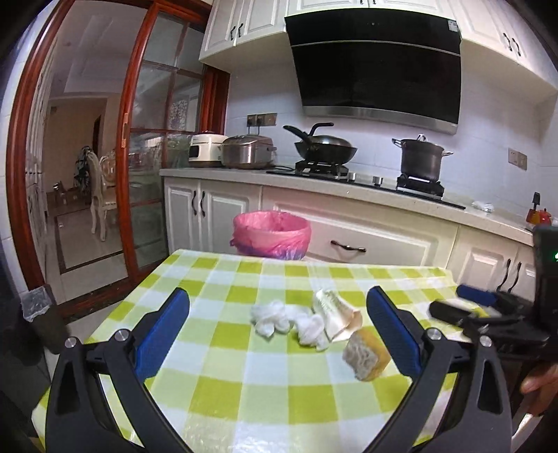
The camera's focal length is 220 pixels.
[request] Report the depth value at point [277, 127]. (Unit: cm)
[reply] Around 135.9 cm.
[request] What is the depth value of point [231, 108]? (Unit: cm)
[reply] Around 150.9 cm.
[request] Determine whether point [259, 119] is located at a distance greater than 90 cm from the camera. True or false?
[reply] True.
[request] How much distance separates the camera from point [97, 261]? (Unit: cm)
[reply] Around 147.7 cm.
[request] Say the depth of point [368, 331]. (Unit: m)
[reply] Around 0.252 m.
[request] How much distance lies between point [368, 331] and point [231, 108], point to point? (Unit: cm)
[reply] Around 175.3 cm.
